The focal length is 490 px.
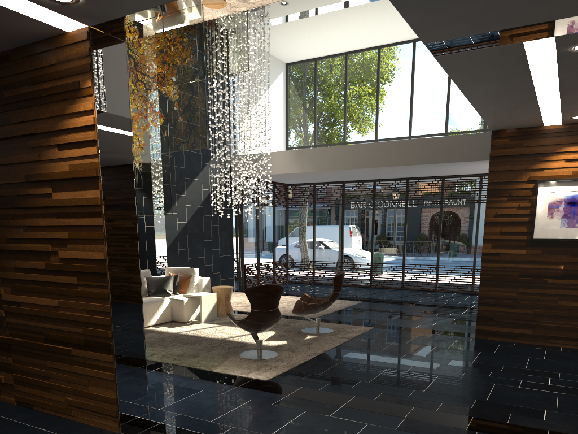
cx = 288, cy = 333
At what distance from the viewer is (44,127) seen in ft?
11.4

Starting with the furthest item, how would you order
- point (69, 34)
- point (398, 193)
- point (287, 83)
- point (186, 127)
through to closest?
1. point (287, 83)
2. point (398, 193)
3. point (186, 127)
4. point (69, 34)

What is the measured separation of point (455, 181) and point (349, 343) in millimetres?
6983

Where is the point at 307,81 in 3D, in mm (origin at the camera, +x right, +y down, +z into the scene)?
(505, -6733, 12999)

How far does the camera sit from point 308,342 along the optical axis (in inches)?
263

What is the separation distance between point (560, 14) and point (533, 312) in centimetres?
427

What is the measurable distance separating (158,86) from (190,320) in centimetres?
423

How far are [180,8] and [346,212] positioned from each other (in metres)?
10.6

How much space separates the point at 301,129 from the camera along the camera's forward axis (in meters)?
13.3

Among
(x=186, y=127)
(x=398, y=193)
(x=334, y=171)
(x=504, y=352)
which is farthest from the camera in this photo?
(x=398, y=193)

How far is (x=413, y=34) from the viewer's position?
1125 cm

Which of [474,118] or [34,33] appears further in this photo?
[474,118]

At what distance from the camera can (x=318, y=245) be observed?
13720mm

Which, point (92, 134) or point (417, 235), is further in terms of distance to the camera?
point (417, 235)

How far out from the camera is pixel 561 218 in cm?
619

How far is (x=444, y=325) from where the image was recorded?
7.96 meters

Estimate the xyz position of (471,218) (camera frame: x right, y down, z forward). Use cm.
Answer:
(435, -276, 1162)

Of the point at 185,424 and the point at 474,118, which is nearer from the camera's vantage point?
the point at 185,424

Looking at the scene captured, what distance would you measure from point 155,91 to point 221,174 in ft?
19.0

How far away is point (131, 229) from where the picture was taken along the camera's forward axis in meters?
3.61

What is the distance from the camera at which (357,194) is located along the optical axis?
1289 cm

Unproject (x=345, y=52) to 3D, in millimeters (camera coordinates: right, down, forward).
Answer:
(1425, -7141, 12349)

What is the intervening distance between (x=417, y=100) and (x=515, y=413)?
9.96 meters
